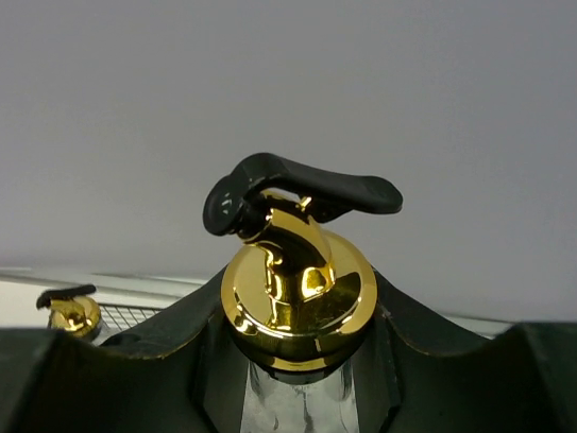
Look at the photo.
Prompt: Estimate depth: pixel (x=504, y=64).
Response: 0.343 meters

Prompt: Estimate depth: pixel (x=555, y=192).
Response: 0.431 meters

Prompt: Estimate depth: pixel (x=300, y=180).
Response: 0.075 meters

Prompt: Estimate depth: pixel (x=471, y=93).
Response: 0.368 meters

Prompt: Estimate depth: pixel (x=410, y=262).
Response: 0.554 meters

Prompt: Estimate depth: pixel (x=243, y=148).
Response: 0.458 meters

